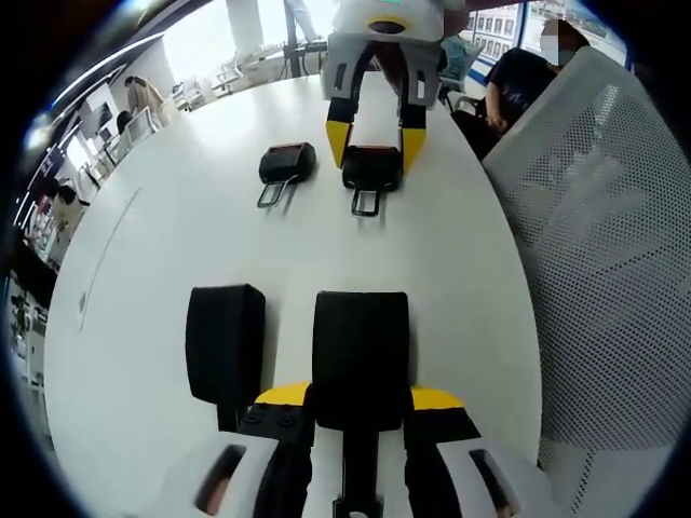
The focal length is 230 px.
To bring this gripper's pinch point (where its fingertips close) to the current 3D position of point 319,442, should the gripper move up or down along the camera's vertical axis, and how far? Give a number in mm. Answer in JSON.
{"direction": "down", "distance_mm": 37}

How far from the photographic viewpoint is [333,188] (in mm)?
188

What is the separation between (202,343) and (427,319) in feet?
0.444

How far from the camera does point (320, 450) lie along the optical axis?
9.9 cm

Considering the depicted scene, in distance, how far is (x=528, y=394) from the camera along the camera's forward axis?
10.6 cm

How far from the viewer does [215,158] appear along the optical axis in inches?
9.13

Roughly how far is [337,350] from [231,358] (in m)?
0.059

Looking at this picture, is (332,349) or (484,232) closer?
(332,349)

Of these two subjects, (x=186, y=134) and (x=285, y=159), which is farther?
(x=186, y=134)

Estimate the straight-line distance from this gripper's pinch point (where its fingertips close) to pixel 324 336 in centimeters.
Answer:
3.7

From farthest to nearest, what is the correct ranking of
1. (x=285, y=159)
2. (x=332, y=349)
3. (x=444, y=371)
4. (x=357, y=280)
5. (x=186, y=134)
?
(x=186, y=134) → (x=285, y=159) → (x=357, y=280) → (x=444, y=371) → (x=332, y=349)

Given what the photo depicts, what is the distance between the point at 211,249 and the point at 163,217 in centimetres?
11.4

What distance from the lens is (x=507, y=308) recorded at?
13.5 cm

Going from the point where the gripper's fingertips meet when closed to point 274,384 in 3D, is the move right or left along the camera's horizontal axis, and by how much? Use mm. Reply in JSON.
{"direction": "left", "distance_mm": 51}

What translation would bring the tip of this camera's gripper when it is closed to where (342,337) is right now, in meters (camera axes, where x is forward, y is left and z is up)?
(-0.016, 0.009, 0.030)

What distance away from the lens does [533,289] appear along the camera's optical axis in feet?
0.500

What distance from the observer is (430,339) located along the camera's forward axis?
12.9cm

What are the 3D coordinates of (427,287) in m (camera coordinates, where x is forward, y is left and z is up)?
(0.145, -0.048, -0.010)

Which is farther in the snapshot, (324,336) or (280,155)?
(280,155)

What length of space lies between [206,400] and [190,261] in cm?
11.9

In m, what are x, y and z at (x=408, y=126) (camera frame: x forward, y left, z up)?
(0.161, -0.046, 0.124)

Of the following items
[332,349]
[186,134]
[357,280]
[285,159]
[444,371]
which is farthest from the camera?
[186,134]

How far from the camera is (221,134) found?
268 millimetres

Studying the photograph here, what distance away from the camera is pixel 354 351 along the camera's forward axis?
0.097 m

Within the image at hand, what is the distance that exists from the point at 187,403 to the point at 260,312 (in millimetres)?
93

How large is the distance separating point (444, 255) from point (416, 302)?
4.3cm

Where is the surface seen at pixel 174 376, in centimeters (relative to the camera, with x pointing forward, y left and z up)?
(11.5, 13.3, -7.6)
